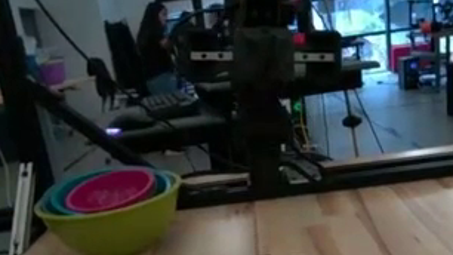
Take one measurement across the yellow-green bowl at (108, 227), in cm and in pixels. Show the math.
Actual size ~ 15.4 cm
Edge pixels: (51, 232), (175, 208)
Size in the image = sqrt((175 - 51)**2 + (232 - 208)**2) = 126 px
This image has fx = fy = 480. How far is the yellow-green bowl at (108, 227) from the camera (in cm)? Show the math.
Distance from the camera = focal length * actual size / size in the image = 480 * 15.4 / 126 = 58.7 cm
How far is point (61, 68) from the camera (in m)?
3.244
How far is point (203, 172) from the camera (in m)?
0.925
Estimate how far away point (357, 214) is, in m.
0.664
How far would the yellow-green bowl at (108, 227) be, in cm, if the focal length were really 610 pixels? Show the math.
Distance from the camera = focal length * actual size / size in the image = 610 * 15.4 / 126 = 74.6 cm
